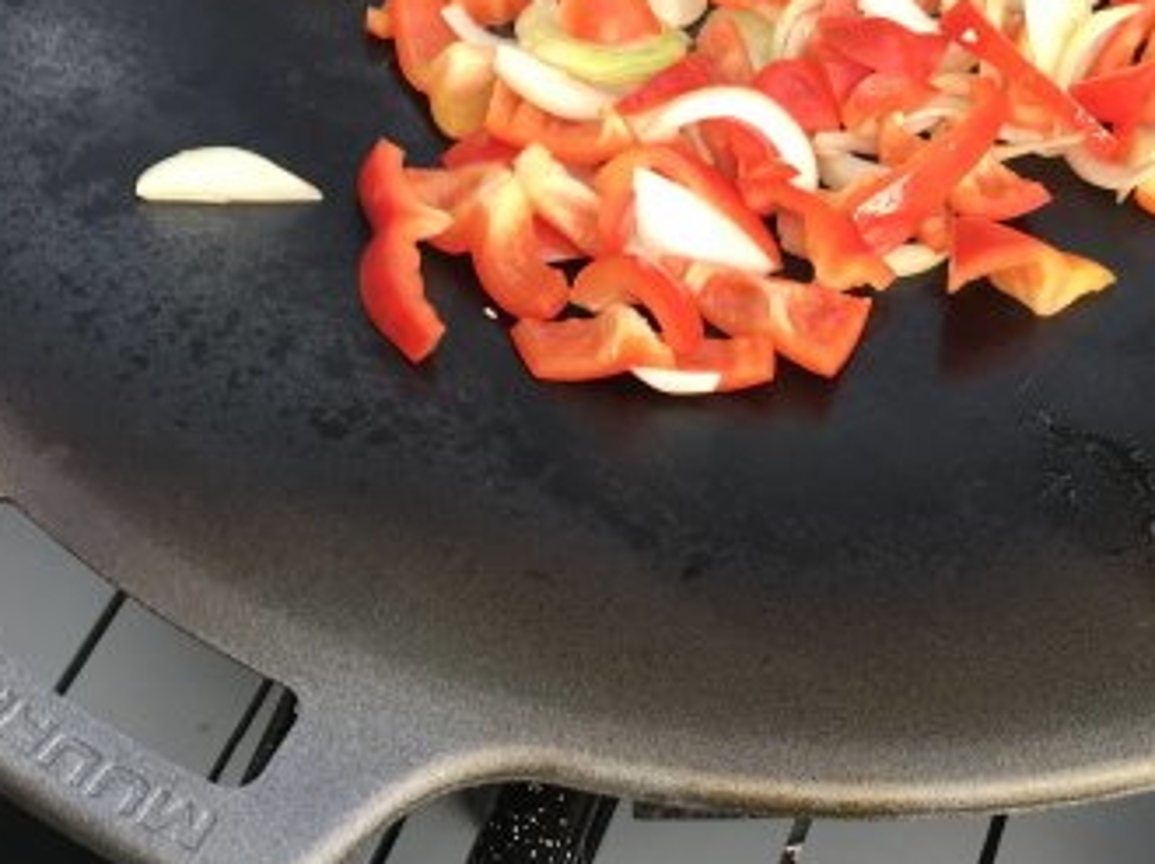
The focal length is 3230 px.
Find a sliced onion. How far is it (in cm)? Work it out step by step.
Location: (222, 180)
Edges: (138, 180), (320, 190)
Size in the image = √((320 − 138)² + (190 − 180)²) = 182 px
True size ≈ 5.4 cm
Distance from the camera = focal length × true size / size in the image = 3230 × 5.4 / 182 = 95.8 cm
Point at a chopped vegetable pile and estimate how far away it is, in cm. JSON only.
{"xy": [813, 33], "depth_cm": 103.0}
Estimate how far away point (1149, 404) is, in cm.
96.2
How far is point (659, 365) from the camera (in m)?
0.944
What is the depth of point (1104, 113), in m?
1.015
